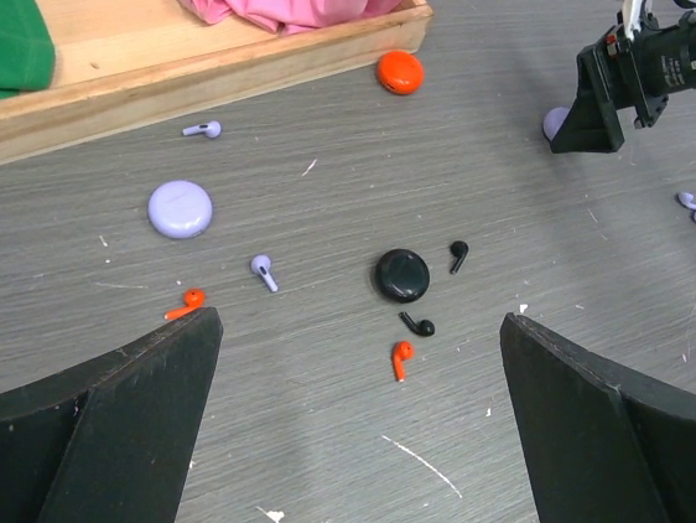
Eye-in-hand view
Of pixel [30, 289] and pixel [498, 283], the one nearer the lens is pixel [30, 289].
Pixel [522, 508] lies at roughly 38.1 centimeters from the camera.
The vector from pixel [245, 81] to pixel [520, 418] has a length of 40.5 centimeters.
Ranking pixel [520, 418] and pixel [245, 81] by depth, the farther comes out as pixel [245, 81].
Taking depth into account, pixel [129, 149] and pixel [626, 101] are 45.0 centimeters apart.
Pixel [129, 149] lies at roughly 42.0 centimeters from the camera.
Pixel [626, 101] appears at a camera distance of 44.0 centimeters.
